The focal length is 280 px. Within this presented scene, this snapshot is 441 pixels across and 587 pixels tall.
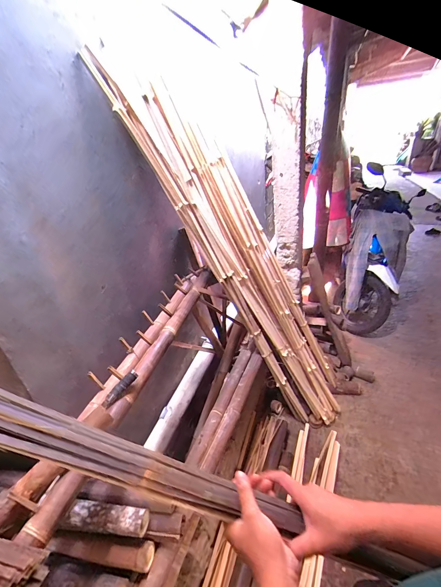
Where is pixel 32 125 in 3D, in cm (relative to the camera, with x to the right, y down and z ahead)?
(-54.9, -49.1, 81.7)

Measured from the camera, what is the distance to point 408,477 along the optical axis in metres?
1.386

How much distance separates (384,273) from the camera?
2.088 metres

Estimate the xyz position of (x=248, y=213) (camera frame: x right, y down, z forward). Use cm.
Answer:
(14.2, -40.5, 140.8)

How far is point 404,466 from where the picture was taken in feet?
4.702

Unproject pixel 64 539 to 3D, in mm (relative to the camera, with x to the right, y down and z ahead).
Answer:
(-474, 749, 851)

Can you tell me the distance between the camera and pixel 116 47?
1.039 meters

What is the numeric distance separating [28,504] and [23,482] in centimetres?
5.1

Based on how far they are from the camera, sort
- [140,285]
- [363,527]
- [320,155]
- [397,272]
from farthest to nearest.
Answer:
[397,272], [320,155], [140,285], [363,527]

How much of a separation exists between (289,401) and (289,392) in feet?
0.228

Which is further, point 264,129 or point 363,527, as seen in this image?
point 264,129

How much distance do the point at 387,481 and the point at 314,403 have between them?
18.62 inches

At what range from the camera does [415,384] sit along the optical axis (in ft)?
5.997

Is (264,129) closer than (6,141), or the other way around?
(6,141)

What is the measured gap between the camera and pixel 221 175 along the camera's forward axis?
1257 millimetres

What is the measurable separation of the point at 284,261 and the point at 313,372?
2.153ft

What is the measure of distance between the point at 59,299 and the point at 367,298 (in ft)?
7.061

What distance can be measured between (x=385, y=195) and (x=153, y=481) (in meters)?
2.530

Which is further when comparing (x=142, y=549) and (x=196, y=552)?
(x=196, y=552)

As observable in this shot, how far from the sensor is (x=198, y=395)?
2.158 metres

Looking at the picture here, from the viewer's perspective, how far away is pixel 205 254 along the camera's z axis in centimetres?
128.9

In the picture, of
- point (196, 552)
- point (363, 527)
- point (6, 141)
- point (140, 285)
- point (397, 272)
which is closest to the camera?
point (363, 527)

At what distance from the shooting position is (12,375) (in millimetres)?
869
